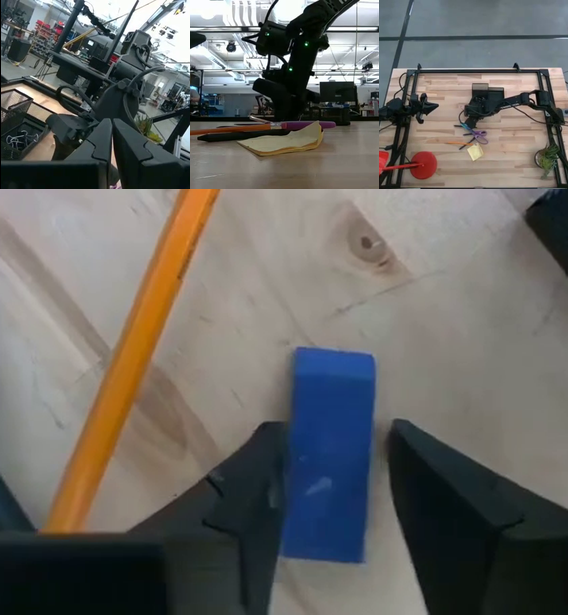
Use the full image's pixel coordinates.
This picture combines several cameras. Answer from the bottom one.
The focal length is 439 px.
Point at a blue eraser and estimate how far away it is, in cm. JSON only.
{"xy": [328, 454], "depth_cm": 10.4}
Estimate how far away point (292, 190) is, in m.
0.110
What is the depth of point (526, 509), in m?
0.063
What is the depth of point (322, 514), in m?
0.103
